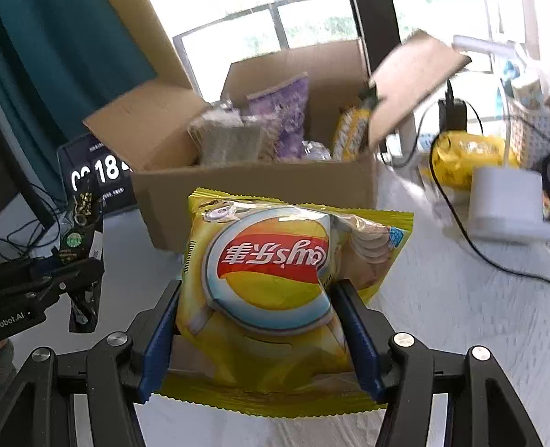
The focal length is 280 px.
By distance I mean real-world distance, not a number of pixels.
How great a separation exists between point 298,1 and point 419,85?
5.724 feet

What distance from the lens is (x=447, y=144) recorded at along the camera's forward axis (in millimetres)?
297

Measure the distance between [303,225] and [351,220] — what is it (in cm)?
2.2

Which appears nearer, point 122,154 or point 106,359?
point 106,359

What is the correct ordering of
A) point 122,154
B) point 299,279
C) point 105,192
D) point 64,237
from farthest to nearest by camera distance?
1. point 105,192
2. point 122,154
3. point 64,237
4. point 299,279

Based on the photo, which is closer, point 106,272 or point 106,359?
point 106,359

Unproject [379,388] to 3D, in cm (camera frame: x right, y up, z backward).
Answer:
(2.9, -4.5, -6.4)

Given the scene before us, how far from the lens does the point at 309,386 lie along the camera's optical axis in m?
0.09

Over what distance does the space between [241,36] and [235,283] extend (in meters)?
1.99

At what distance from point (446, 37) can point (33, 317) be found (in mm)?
2197

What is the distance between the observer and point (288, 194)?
24.1 centimetres

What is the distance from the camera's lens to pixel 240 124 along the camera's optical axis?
310 millimetres

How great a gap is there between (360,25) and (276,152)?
295mm

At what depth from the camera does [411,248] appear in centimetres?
28.3

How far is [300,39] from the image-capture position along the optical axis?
155.2 cm

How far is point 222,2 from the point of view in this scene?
56.01 inches

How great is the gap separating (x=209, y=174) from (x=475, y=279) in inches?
11.18

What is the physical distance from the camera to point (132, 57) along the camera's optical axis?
0.37 m

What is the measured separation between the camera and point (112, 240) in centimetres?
44.0

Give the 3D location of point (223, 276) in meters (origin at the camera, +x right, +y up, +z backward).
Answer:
(-0.016, -0.017, -0.087)

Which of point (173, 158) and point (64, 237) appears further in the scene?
point (173, 158)

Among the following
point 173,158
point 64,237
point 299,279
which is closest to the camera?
point 299,279

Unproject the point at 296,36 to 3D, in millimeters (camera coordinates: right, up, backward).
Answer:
(157, 1212, -1543)
